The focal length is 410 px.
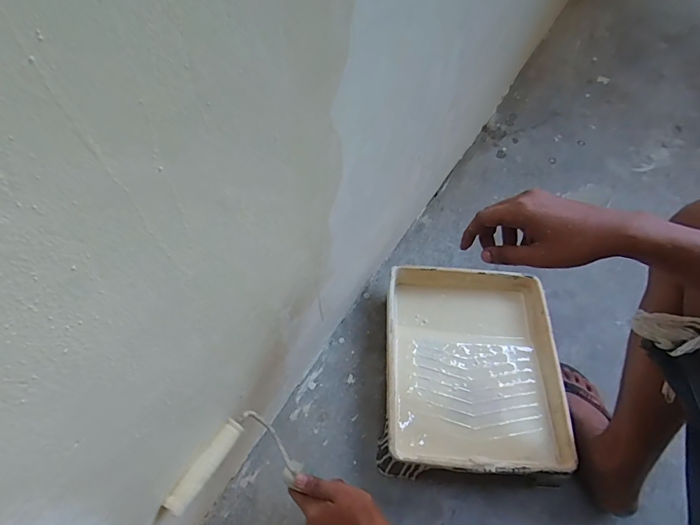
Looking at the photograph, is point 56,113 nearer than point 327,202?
Yes

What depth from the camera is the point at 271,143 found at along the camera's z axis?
12.11 inches

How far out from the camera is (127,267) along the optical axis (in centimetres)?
24.1

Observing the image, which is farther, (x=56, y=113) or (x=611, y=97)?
(x=611, y=97)

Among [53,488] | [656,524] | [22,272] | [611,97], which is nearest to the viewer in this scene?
[22,272]

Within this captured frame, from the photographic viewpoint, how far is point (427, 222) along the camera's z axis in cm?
93.6

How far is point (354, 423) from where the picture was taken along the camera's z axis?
70.6cm

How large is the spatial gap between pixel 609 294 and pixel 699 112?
2.336 ft

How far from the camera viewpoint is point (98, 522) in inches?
14.34

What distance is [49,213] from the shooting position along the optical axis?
183 mm

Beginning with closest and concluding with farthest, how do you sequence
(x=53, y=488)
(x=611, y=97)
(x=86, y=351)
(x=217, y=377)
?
(x=86, y=351) < (x=53, y=488) < (x=217, y=377) < (x=611, y=97)

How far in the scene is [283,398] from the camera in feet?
2.237

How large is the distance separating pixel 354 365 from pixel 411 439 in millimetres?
165

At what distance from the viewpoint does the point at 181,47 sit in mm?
200

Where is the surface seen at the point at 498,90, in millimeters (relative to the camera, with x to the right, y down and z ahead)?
(395, -457, 1089)

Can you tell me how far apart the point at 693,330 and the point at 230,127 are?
1.553 ft

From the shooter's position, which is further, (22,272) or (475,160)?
(475,160)

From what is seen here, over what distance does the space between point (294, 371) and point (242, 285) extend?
34.3 centimetres

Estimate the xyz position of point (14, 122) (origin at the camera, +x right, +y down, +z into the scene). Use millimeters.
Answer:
(-126, -52, 153)

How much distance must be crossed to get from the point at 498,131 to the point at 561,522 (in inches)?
34.93

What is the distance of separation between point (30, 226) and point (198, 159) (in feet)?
0.315

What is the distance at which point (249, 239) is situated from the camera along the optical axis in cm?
34.4

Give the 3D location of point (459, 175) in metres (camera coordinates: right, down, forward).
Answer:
(0.267, -0.212, 1.000)
